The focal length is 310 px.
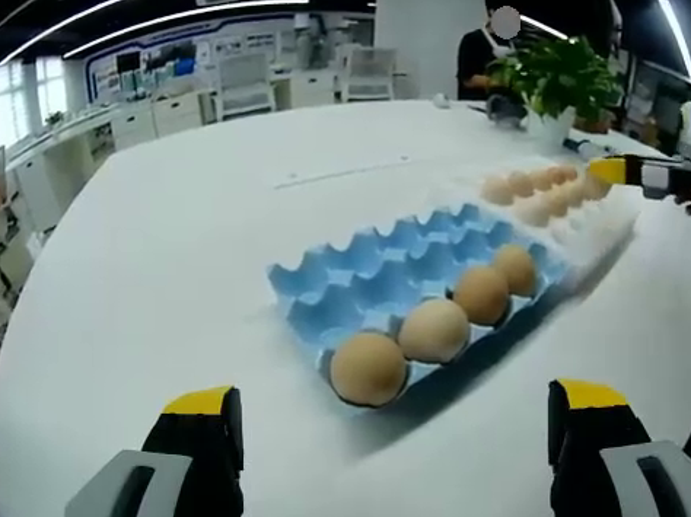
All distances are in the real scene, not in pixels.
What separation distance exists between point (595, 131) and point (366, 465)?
1.532m

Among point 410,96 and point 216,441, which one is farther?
point 410,96

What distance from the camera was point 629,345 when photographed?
184 mm

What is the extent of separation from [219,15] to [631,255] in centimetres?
700.8

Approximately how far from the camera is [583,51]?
18.16 inches

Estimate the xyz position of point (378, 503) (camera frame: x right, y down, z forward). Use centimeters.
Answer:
(1.2, 13.7, 13.2)

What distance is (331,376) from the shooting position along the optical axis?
0.533 feet

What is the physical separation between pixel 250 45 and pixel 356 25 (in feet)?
7.427

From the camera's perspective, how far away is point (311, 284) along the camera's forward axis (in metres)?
0.256

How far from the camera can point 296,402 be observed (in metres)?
0.189

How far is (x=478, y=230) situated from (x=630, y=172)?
179 mm

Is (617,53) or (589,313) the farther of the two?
(617,53)

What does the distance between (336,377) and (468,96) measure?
155.5 cm

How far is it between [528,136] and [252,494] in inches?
38.66

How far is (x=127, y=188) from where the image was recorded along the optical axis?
1.635 ft

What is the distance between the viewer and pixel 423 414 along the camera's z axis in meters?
0.177

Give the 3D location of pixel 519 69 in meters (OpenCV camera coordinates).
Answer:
(0.450, -0.511, 0.617)

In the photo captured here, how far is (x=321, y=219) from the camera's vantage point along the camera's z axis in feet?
1.212

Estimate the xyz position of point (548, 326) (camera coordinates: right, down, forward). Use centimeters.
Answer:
(17.2, 6.2, 22.0)

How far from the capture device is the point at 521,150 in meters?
0.616

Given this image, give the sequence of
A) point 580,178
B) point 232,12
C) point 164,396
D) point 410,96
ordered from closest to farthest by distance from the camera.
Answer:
point 164,396 < point 580,178 < point 410,96 < point 232,12

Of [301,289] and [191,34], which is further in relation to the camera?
[191,34]

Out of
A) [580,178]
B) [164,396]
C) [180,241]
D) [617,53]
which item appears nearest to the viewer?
[164,396]
